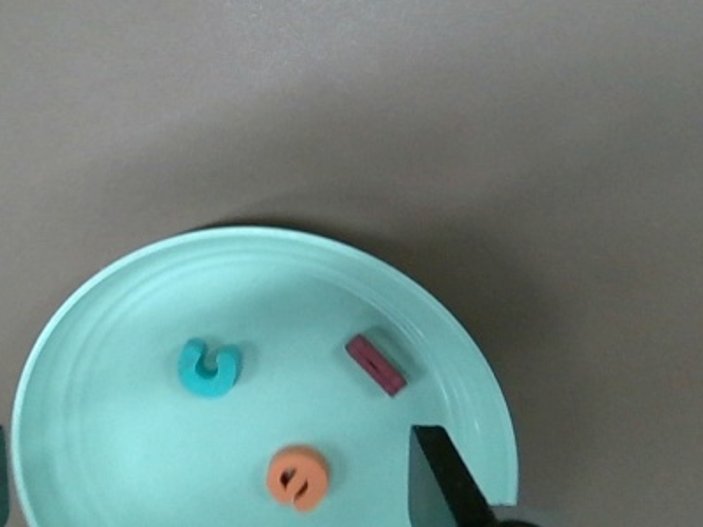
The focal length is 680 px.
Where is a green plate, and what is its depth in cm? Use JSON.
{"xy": [139, 473], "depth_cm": 28.9}
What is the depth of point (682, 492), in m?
0.272
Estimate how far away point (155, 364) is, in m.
0.280
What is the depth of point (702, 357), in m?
0.262
